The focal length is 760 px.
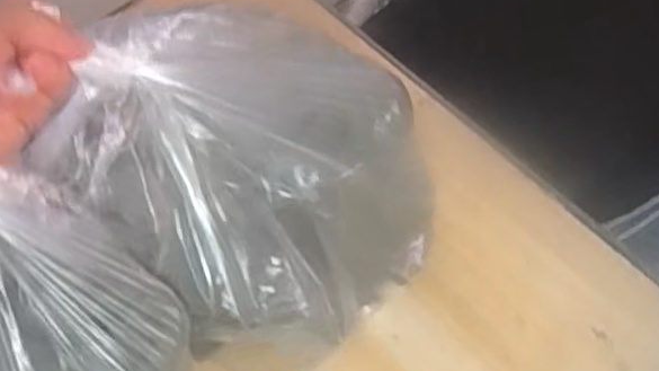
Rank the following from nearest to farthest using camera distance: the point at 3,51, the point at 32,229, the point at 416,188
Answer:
the point at 3,51
the point at 32,229
the point at 416,188

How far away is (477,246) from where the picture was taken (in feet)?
1.94

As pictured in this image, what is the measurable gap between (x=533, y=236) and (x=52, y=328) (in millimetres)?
361

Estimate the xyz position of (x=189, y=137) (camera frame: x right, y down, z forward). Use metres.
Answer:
(-0.081, -0.028, 0.442)

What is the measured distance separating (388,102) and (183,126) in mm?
137

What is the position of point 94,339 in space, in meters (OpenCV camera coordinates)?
(-0.130, 0.085, 0.429)

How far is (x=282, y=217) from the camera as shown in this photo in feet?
1.53

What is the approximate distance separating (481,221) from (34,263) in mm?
331

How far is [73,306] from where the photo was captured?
42.6 cm

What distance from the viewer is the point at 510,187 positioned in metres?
0.61

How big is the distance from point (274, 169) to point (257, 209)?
0.087 ft

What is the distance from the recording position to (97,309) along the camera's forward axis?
43.1 cm

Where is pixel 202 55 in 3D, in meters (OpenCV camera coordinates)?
(-0.077, -0.078, 0.456)

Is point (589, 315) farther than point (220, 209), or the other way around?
point (589, 315)

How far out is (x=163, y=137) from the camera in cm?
44.5

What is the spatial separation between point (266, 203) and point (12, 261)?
0.14 meters

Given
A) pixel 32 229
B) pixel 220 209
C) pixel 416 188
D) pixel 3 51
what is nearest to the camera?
pixel 3 51

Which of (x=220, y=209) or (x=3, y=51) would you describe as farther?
(x=220, y=209)

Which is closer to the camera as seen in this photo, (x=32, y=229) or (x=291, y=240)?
(x=32, y=229)

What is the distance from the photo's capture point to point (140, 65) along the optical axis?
1.415 feet

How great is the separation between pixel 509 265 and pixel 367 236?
0.422ft

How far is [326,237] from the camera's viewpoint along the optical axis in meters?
0.48

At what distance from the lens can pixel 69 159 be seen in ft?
1.60
